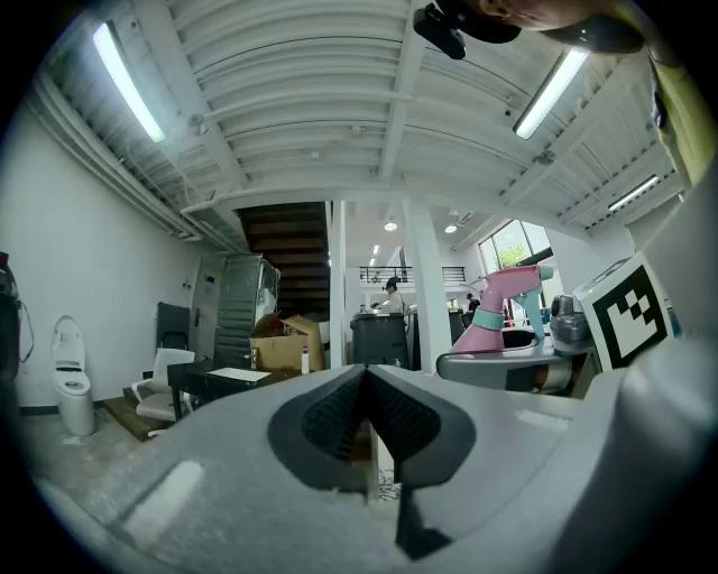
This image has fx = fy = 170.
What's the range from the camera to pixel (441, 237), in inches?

283.7 inches

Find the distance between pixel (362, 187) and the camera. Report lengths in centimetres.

171.5 centimetres

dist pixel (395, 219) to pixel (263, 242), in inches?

199.8 inches

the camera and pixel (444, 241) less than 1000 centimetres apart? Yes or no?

Yes

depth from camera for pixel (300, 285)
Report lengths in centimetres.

295.8 centimetres

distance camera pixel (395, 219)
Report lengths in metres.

6.175 metres

